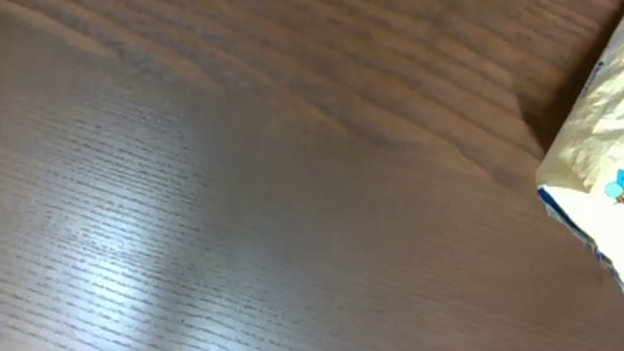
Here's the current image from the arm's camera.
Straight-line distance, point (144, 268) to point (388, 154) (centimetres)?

15.5 centimetres

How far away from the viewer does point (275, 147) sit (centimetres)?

31.2 centimetres

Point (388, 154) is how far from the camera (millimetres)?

323 millimetres

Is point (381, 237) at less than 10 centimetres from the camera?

nope

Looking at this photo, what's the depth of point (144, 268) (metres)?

0.319 metres

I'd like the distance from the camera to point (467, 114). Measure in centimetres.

32.4 centimetres

